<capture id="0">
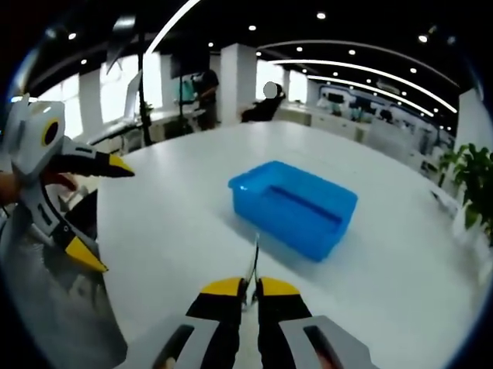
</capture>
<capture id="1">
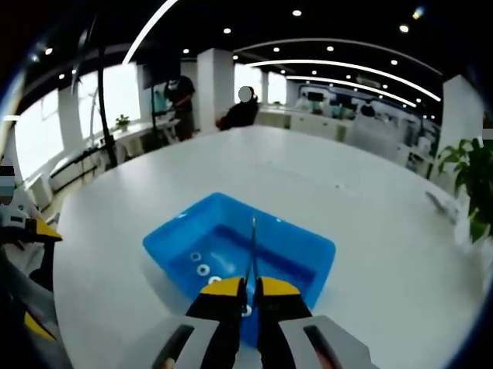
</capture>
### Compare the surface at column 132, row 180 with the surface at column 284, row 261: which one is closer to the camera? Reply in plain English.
Depth-wise, of the surface at column 132, row 180 and the surface at column 284, row 261, the nearer is the surface at column 284, row 261.

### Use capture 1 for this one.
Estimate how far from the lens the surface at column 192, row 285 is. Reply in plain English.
The range from the camera to the surface at column 192, row 285 is 0.154 m.

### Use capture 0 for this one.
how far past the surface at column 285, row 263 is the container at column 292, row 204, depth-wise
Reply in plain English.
The range offset of the container at column 292, row 204 beyond the surface at column 285, row 263 is 0.095 m.

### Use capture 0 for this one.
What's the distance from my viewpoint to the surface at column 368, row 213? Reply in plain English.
The surface at column 368, row 213 lies at roughly 0.259 m from the camera.

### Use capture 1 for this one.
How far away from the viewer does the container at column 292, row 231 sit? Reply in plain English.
The container at column 292, row 231 lies at roughly 0.169 m from the camera.

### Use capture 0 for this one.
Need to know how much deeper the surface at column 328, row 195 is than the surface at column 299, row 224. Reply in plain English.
Seen from the camera, the surface at column 328, row 195 lies further off than the surface at column 299, row 224 by about 0.075 m.

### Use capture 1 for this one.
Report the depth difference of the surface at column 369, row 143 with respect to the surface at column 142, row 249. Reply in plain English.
From the camera, the surface at column 369, row 143 is more distant than the surface at column 142, row 249 by 0.875 m.

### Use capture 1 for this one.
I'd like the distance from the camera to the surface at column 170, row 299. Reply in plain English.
By my estimate, the surface at column 170, row 299 is 0.136 m from the camera.

